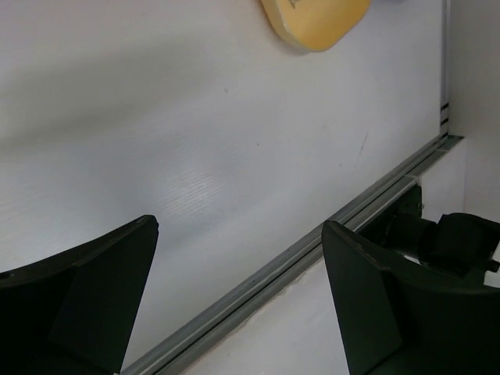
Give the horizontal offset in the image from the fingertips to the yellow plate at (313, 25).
For the yellow plate: 7.0 cm to the right.

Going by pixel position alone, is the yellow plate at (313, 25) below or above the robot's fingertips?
In the picture, the yellow plate at (313, 25) is above the robot's fingertips.

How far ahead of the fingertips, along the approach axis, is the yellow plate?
The yellow plate is 25.1 cm ahead.

